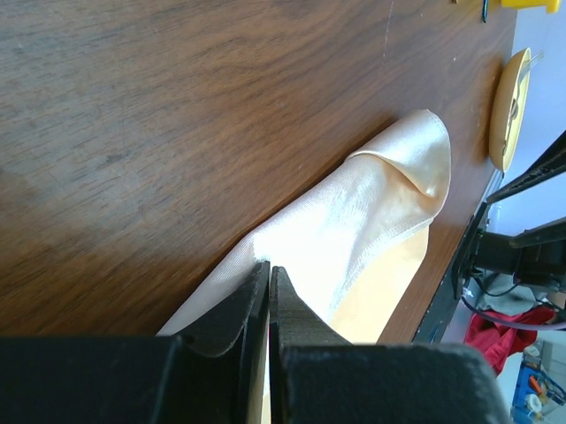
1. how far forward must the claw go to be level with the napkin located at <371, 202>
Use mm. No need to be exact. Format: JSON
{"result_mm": 63}
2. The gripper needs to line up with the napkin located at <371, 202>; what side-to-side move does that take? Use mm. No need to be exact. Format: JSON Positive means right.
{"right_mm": 59}
